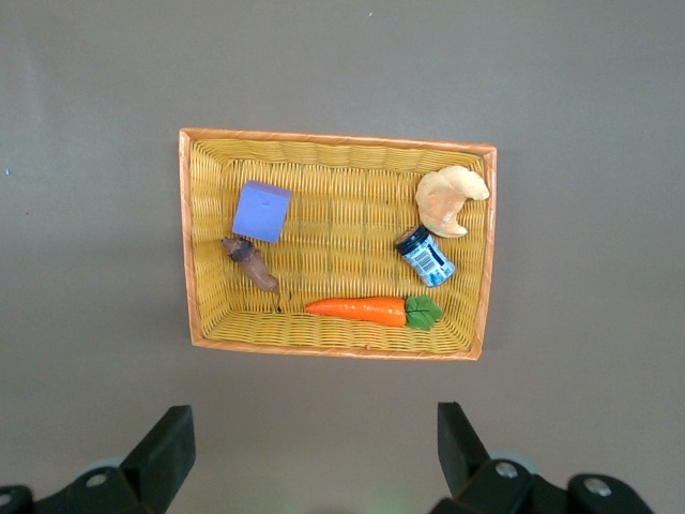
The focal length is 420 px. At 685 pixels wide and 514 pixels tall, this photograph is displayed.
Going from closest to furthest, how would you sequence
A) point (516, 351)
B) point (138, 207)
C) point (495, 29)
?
point (495, 29) → point (138, 207) → point (516, 351)

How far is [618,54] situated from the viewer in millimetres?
551

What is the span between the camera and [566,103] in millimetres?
562

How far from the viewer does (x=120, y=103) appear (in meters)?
0.560

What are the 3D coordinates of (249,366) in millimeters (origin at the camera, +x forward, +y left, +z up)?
(626, 144, -164)

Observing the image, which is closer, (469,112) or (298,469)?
(469,112)

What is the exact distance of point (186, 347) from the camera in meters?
0.621

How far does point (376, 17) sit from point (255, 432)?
2.048 ft

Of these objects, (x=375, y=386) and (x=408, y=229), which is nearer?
(x=408, y=229)

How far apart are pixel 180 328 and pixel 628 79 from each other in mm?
722

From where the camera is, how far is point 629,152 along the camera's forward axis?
573 millimetres

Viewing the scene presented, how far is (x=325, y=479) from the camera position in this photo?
659mm

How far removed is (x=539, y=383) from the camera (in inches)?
24.94

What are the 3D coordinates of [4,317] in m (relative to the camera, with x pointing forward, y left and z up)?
(0.611, 0.507, -0.088)

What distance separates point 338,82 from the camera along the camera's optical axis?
1.826 ft

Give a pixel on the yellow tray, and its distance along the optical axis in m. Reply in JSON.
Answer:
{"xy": [193, 246], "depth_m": 0.526}

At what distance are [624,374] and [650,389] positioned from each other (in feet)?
0.164

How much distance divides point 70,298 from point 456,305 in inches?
22.23
